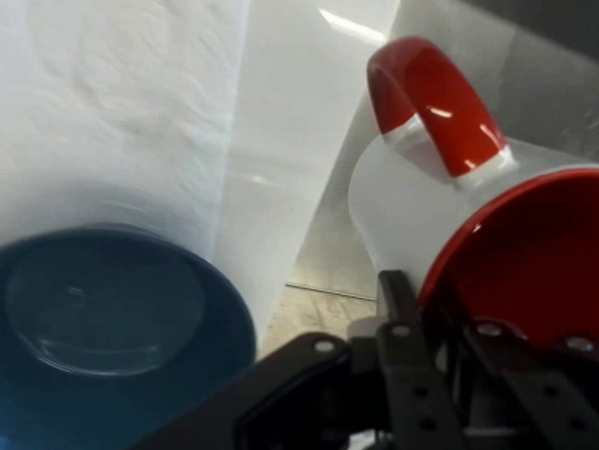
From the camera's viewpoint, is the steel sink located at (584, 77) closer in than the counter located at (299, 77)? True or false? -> False.
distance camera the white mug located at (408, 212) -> The depth is 17.0 centimeters.
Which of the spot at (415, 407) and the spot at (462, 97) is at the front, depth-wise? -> The spot at (415, 407) is closest.
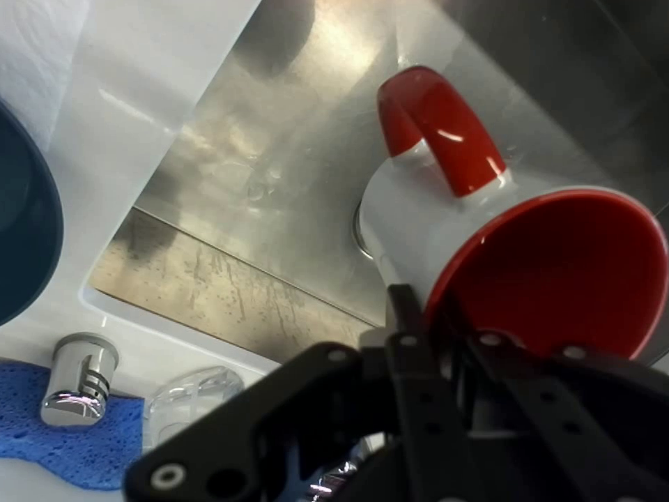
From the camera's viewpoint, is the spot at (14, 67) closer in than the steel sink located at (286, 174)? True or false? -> True.
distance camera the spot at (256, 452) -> The depth is 9.2 centimeters.
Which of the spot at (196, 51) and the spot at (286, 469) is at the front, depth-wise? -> The spot at (286, 469) is closest.
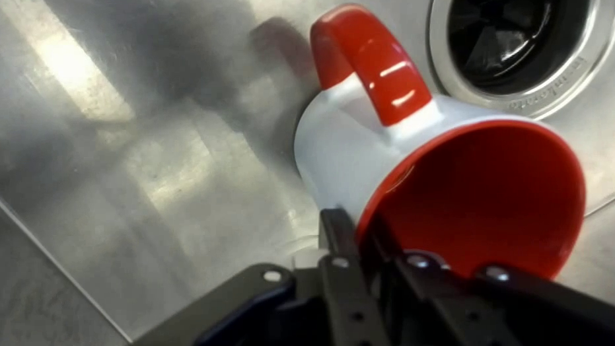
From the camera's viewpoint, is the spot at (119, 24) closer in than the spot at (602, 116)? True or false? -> True.
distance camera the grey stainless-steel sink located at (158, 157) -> The depth is 24.7 centimeters.
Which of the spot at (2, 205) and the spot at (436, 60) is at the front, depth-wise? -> The spot at (2, 205) is closest.
